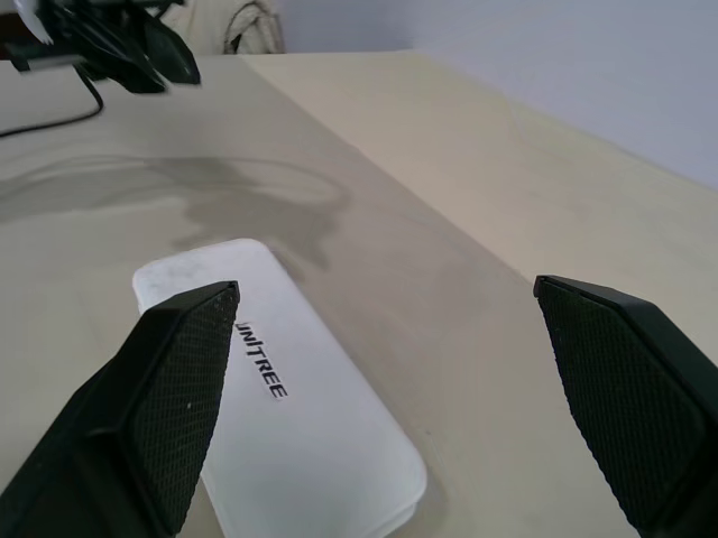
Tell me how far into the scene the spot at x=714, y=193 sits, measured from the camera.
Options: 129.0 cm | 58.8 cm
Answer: 58.8 cm
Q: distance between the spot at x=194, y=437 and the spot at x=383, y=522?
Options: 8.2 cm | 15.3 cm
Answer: 15.3 cm
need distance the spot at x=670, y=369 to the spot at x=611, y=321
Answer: 1.2 cm
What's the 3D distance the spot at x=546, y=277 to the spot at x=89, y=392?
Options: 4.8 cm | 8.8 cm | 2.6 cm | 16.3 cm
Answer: 8.8 cm
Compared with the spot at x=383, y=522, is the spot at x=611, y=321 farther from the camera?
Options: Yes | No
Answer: No
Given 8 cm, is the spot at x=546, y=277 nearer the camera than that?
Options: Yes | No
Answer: No
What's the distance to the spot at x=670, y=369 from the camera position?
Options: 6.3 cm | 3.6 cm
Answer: 6.3 cm
